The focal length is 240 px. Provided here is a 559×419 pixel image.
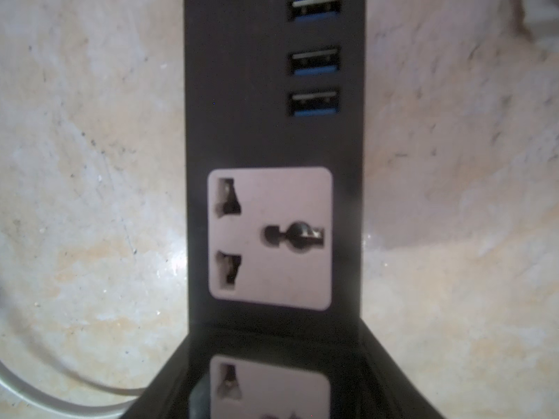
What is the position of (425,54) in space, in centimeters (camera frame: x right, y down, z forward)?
(5.8, -5.7, 9.3)

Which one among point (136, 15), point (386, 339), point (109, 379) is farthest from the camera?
point (109, 379)

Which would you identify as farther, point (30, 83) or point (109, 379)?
point (109, 379)

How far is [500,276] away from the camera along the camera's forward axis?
124mm

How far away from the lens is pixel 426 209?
11.5 centimetres

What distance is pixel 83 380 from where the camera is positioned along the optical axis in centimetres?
17.9

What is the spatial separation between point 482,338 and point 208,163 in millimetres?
174

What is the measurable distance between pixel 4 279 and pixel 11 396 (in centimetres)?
11.7

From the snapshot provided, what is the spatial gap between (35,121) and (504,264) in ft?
0.80

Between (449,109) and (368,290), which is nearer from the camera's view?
(449,109)

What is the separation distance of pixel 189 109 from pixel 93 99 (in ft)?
0.25

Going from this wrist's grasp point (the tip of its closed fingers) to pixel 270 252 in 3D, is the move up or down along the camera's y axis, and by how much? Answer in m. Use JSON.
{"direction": "up", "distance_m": 0.038}

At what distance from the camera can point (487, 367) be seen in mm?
145

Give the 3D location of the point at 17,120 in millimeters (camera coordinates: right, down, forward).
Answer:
(-131, -41, 114)

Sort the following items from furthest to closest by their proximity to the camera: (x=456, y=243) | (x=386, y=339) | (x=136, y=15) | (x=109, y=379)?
1. (x=109, y=379)
2. (x=386, y=339)
3. (x=456, y=243)
4. (x=136, y=15)

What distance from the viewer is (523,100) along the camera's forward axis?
9.6 cm

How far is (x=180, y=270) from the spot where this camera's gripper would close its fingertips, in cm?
7.2

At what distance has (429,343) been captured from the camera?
14.2 centimetres

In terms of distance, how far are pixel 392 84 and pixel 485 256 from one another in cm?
9.4

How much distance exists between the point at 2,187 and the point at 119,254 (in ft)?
0.23

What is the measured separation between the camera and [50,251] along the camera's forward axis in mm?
140

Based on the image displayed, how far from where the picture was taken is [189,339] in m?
0.07

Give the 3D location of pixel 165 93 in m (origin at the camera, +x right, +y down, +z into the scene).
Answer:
(-0.052, -0.049, 0.105)

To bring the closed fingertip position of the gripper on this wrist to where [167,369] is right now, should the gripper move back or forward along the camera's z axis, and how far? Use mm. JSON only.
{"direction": "back", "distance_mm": 27}

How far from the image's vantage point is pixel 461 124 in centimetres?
10.1

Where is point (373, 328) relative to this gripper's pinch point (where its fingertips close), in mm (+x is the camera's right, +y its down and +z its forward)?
(56, 16, 45)

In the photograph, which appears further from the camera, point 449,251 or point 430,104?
point 449,251
